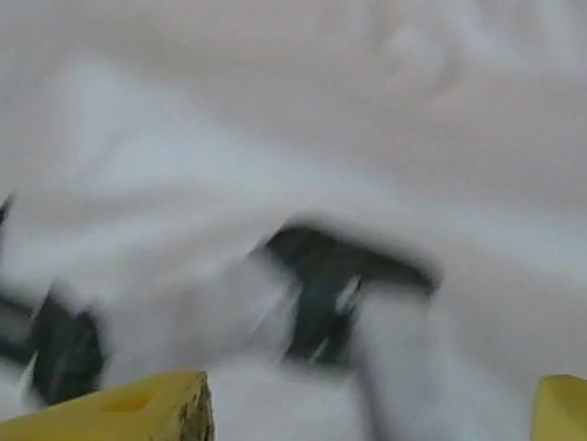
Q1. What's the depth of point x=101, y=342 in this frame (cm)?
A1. Around 31.7 cm.

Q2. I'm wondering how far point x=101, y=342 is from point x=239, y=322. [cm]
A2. Around 7.2 cm.

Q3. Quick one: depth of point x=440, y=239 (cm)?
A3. Around 25.4 cm.

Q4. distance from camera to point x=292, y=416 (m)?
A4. Around 0.271 m.

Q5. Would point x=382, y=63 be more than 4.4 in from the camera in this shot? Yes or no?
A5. Yes.

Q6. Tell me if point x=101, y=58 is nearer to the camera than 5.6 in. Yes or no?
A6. No.

